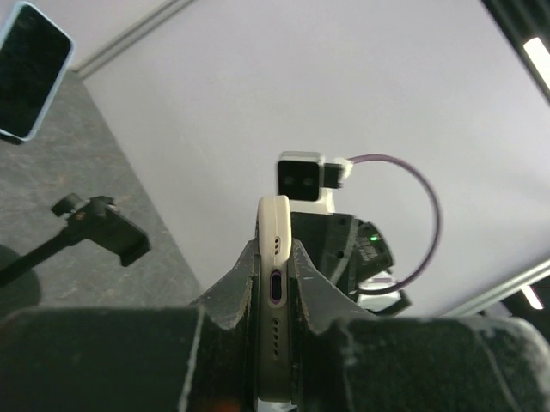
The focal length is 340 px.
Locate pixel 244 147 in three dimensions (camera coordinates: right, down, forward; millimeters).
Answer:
(-89, -151, 850)

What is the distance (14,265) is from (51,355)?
412 millimetres

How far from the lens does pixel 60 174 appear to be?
1.898 feet

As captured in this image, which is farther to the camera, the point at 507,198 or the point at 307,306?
the point at 507,198

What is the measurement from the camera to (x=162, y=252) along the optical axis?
2.463ft

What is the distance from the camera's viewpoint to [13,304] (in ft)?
1.20

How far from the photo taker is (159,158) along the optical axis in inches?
34.31

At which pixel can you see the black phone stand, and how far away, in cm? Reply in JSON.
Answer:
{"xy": [99, 227], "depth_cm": 30.6}

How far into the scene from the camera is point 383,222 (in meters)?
0.82

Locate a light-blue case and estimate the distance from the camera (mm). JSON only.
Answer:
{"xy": [29, 68], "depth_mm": 397}

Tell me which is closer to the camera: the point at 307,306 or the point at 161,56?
the point at 307,306

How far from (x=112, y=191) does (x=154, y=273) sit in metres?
0.19

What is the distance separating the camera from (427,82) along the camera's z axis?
0.80 meters

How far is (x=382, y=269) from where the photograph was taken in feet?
1.17

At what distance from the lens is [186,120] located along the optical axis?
0.86 metres

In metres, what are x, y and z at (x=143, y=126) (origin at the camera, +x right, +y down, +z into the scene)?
(-0.357, -0.210, 0.874)

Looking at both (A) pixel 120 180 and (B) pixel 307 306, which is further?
(A) pixel 120 180

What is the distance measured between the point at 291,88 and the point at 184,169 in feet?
1.11

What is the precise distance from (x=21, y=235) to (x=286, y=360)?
1.600 ft
